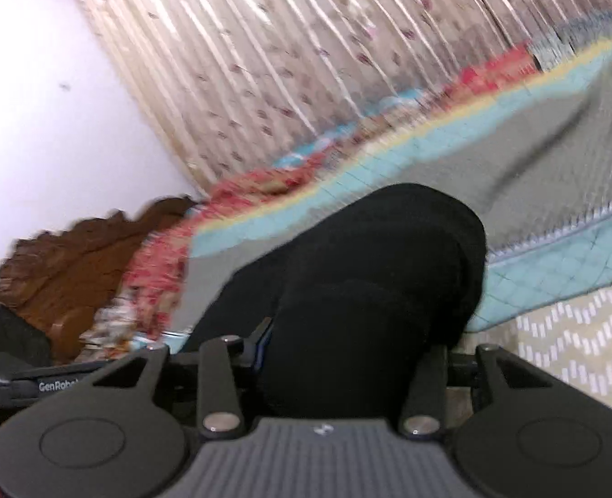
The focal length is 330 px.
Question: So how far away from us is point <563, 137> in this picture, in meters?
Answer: 0.333 meters.

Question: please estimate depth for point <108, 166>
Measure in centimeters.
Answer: 124.5 centimeters.

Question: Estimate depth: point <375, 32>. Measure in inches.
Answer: 39.4 inches.

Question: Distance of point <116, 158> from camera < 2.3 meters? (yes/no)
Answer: Yes.

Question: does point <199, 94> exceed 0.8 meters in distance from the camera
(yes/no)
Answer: Yes.

